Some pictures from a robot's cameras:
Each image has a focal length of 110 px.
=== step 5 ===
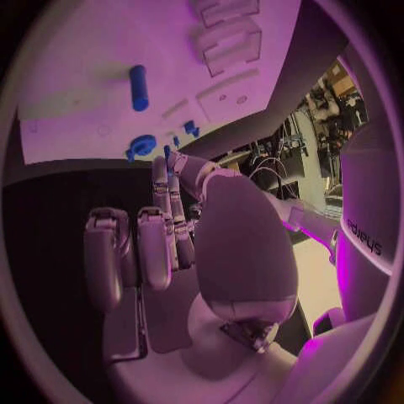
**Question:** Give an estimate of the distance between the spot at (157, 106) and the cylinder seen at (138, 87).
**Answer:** 8.5 cm

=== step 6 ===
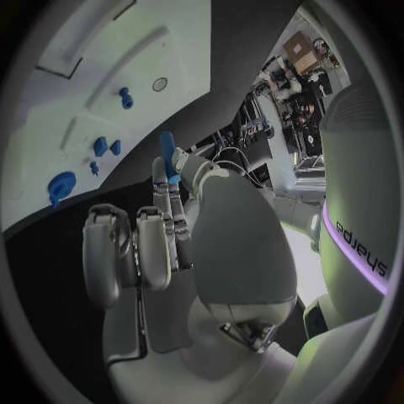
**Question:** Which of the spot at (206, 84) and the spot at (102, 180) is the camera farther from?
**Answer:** the spot at (102, 180)

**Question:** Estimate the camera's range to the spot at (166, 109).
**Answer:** 18.5 cm

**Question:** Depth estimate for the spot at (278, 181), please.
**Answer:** 270.3 cm

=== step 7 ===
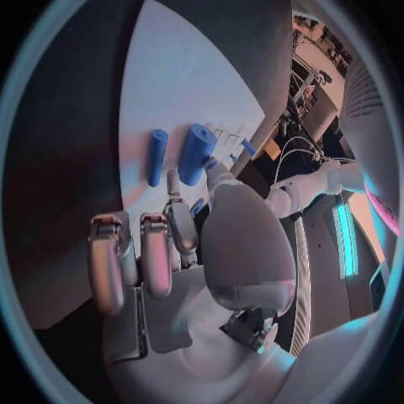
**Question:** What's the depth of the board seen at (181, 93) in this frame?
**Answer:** 7.9 cm

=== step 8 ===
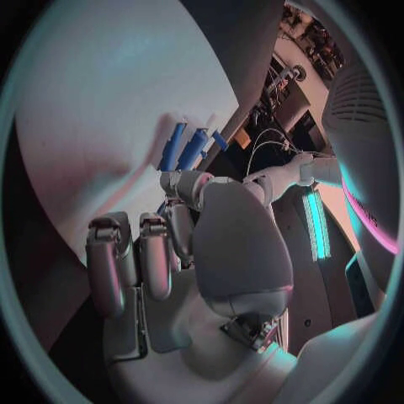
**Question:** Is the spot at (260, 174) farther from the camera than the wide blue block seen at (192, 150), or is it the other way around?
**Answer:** the spot at (260, 174)

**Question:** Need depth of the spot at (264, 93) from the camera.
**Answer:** 49.3 cm

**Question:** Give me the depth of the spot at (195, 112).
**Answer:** 12.8 cm

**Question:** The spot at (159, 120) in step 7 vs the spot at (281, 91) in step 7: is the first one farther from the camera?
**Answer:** no

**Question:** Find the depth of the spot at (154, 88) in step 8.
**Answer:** 6.1 cm

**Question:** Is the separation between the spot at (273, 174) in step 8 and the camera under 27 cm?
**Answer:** no

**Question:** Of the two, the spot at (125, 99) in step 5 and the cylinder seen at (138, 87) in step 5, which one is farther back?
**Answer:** the spot at (125, 99) in step 5

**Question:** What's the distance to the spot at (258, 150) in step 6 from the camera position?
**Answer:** 130.9 cm

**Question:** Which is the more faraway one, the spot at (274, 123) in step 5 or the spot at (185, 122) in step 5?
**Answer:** the spot at (274, 123) in step 5

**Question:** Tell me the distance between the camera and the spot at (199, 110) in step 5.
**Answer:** 19.5 cm

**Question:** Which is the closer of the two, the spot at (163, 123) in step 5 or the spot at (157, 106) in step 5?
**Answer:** the spot at (157, 106) in step 5

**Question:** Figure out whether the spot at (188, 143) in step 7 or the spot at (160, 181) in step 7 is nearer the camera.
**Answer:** the spot at (188, 143) in step 7

